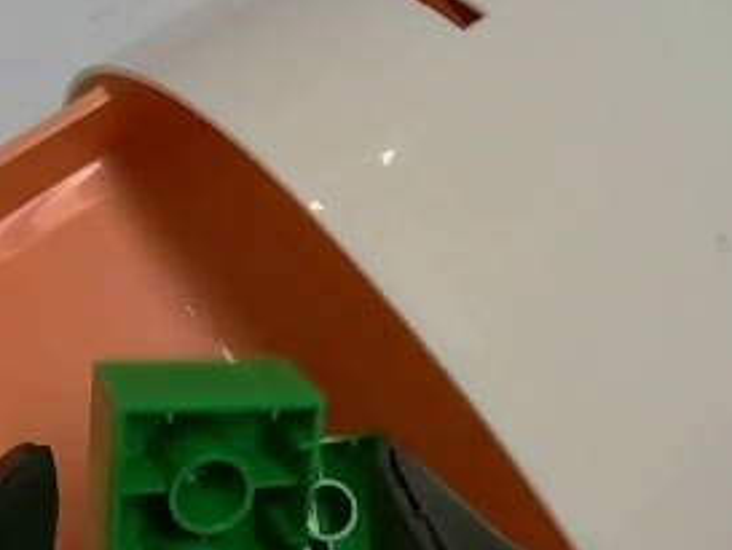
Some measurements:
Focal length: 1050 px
Q1. How far away from the viewer does the spot at pixel [384, 545] sit? Measure in centimetres.
A1. 14.0 cm

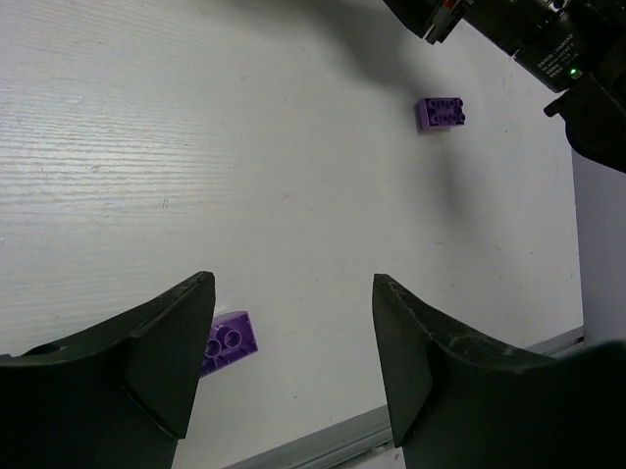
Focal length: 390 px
Q2. How far away from the viewer does the spot at pixel [525, 347] sit? Measure in centimetres.
A2. 53.1 cm

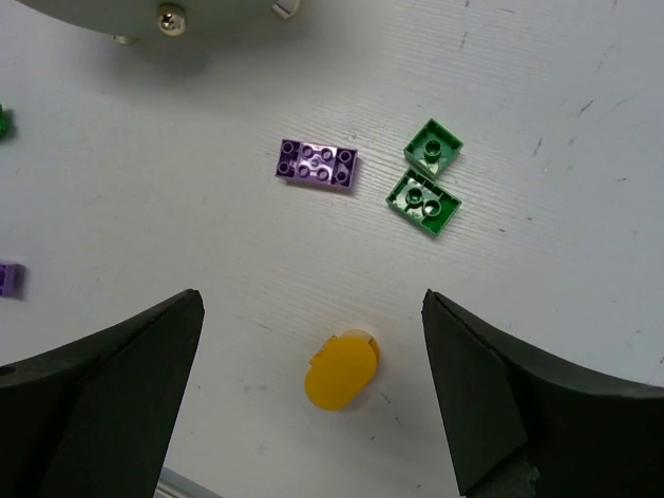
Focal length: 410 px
Q3. How far away from the viewer does the spot at pixel [487, 33] sit? Measure in centimetres.
A3. 32.7 cm

